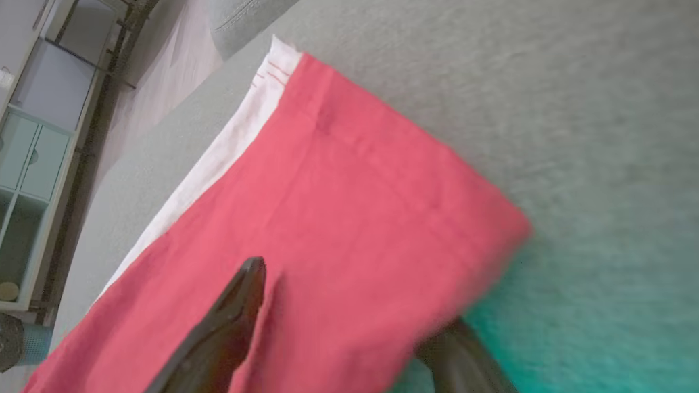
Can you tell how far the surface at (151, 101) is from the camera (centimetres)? 163.8 cm.
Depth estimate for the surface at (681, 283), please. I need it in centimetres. 6.0 cm.
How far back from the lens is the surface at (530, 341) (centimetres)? 7.2 cm.
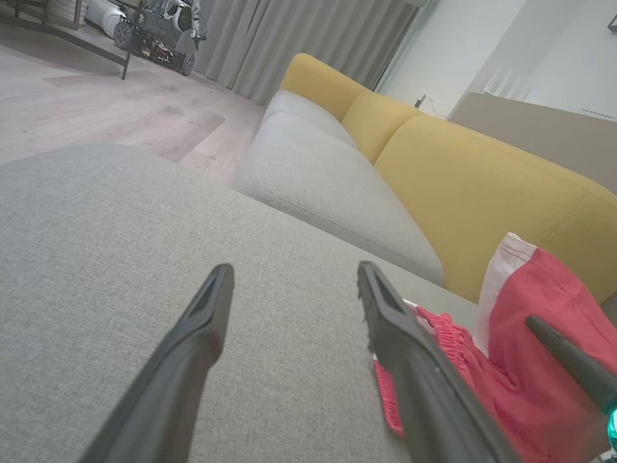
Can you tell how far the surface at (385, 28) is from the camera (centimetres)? 333.2 cm.
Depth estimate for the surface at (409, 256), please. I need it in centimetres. 75.0 cm.
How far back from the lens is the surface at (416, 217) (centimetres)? 110.4 cm.
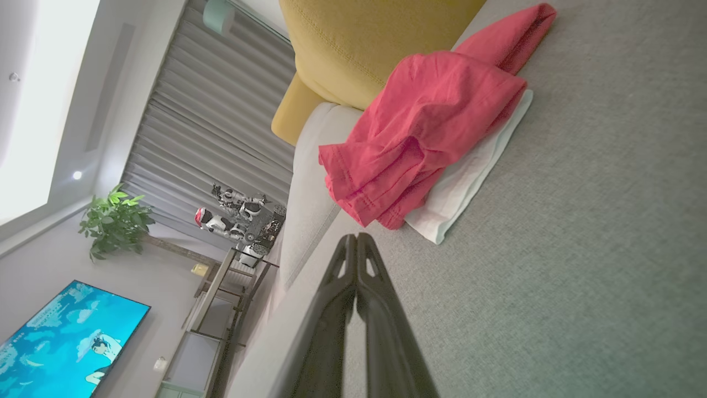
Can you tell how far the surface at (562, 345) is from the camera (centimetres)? 12.5 cm.
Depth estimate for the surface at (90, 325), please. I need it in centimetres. 220.2 cm.
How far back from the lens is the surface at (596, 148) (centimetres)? 14.5 cm.
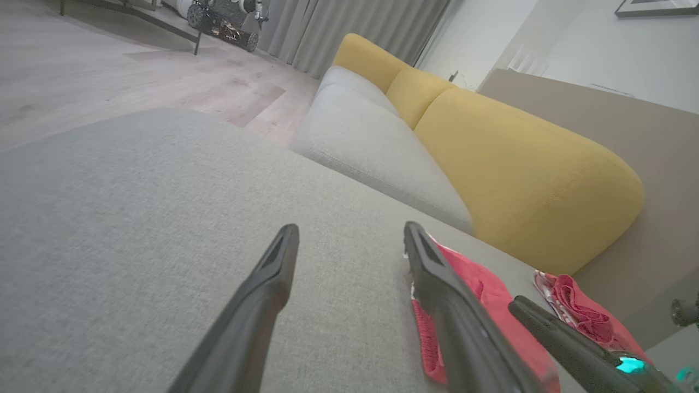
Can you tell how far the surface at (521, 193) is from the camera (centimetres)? 72.9 cm.
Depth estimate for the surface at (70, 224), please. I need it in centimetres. 18.6 cm.
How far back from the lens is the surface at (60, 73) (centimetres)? 93.3 cm.
